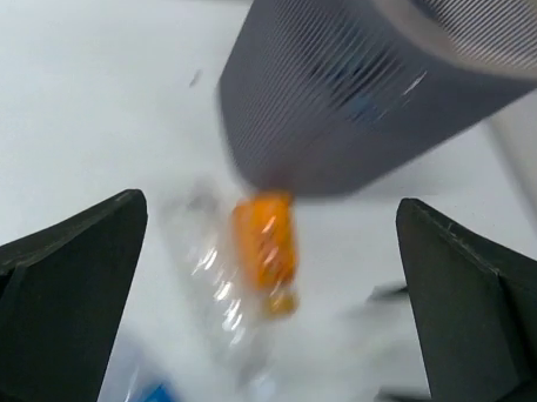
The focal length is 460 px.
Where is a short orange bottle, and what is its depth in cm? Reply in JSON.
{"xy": [262, 219], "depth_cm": 46.1}
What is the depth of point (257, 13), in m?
0.456
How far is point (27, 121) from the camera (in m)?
0.456
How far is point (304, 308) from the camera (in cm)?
50.0
